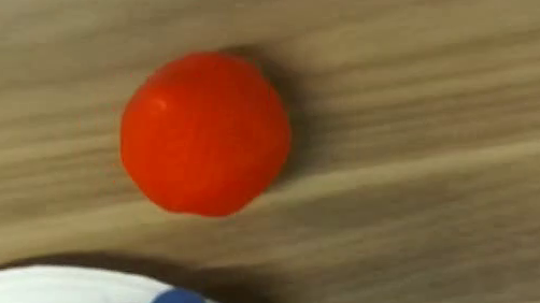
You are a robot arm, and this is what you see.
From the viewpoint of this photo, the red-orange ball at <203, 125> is 193 millimeters away.
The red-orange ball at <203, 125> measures 43 millimeters across.
